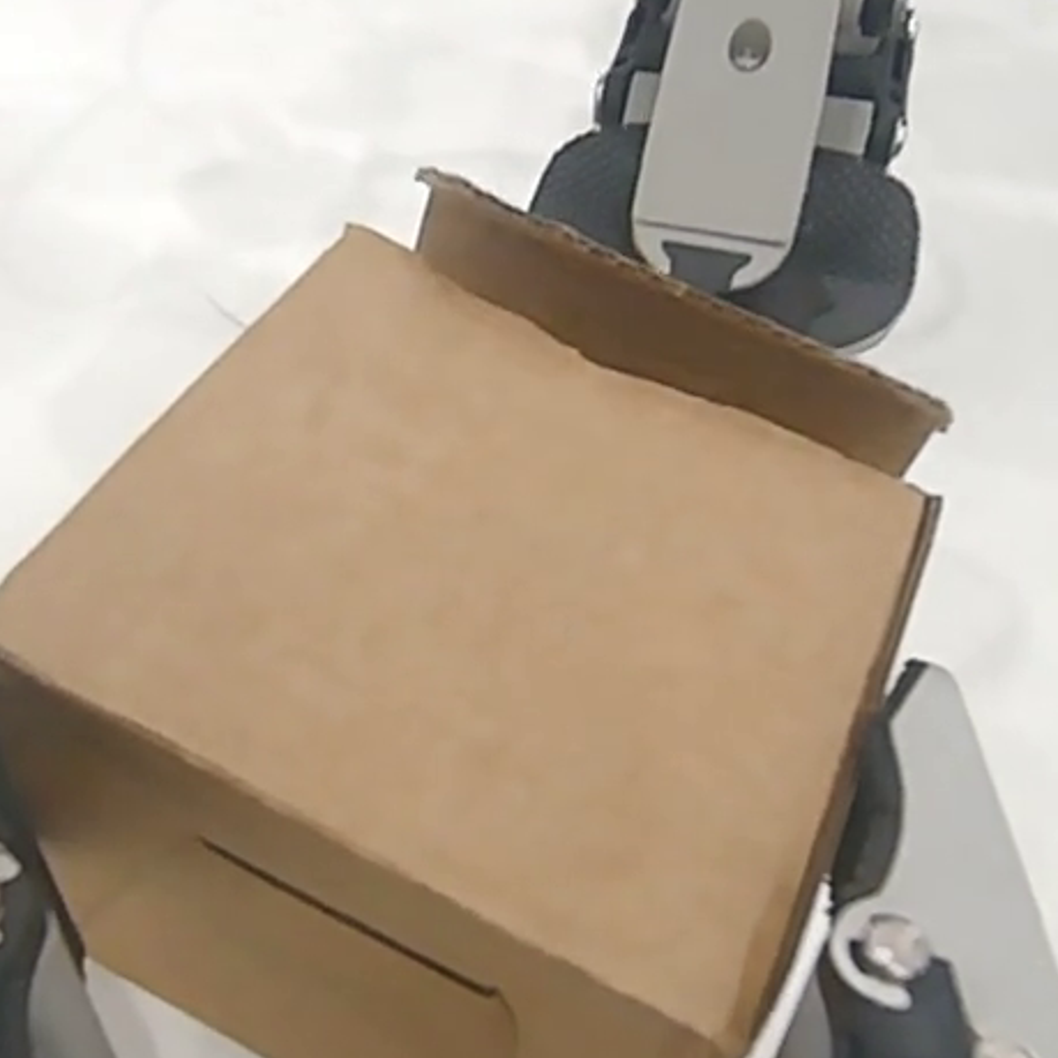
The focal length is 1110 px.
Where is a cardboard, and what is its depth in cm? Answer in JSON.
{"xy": [434, 697], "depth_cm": 10.1}
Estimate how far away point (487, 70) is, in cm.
32.9
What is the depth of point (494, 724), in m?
0.10
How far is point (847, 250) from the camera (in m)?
0.16
